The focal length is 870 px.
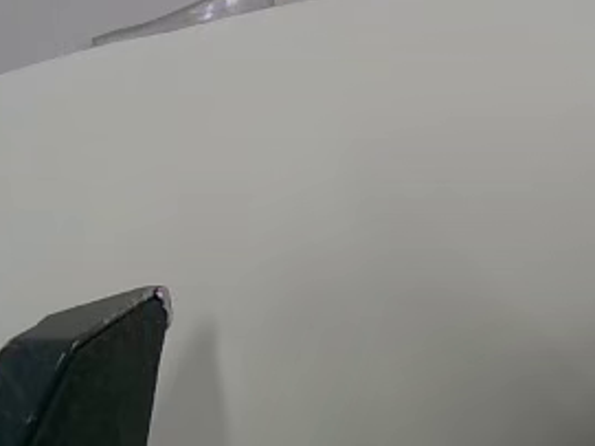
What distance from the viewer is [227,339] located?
4.49 inches

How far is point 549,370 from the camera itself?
0.10m

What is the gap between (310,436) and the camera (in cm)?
10.3

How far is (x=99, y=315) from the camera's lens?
8.5 centimetres

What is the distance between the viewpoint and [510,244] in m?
0.12

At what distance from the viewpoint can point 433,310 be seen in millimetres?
111

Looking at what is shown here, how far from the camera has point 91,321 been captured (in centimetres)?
8.3

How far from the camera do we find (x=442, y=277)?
11.5 centimetres

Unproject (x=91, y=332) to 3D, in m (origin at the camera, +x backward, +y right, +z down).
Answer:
(-0.079, -0.018, 0.010)

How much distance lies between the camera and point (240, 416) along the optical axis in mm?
106

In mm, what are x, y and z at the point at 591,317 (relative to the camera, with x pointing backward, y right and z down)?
(-106, 37, 12)

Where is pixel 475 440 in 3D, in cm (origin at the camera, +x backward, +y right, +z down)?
(-9.8, 2.0, 2.5)
